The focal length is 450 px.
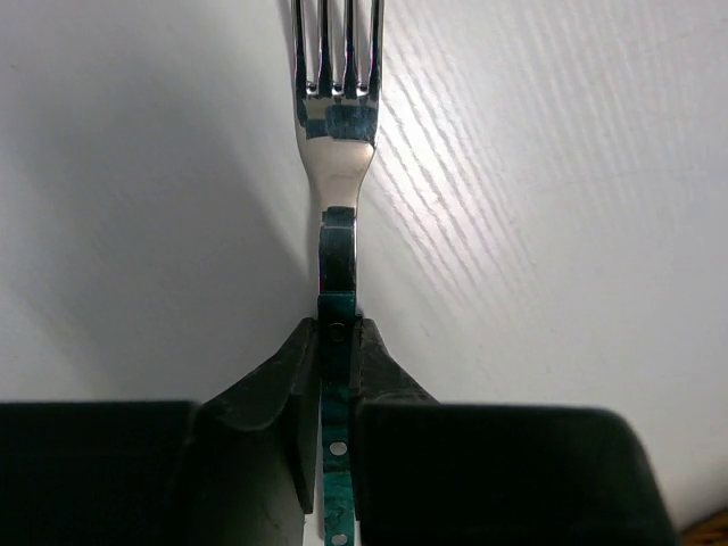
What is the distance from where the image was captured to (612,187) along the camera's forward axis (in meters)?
0.145

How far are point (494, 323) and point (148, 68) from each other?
0.428 ft

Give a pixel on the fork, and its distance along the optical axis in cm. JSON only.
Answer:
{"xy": [338, 137], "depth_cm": 12.3}

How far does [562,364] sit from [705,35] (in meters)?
0.113

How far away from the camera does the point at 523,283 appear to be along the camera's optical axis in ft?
0.498

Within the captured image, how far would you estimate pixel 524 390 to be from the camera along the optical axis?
0.549ft

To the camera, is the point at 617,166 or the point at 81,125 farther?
the point at 617,166

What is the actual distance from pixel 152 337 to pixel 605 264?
0.502ft

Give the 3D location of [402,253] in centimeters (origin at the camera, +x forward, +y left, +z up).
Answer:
(14.1, -1.5, 0.8)

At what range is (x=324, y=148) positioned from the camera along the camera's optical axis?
12.3 cm

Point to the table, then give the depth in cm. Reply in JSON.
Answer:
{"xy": [546, 228], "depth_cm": 14.6}

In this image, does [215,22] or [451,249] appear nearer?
[215,22]

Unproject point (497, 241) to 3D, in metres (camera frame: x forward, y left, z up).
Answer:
(0.145, -0.046, 0.012)

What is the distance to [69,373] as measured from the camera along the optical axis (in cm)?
13.9

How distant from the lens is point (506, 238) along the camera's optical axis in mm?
145

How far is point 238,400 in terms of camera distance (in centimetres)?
7.8

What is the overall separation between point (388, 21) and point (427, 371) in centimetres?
11.0

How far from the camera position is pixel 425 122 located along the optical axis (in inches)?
5.08
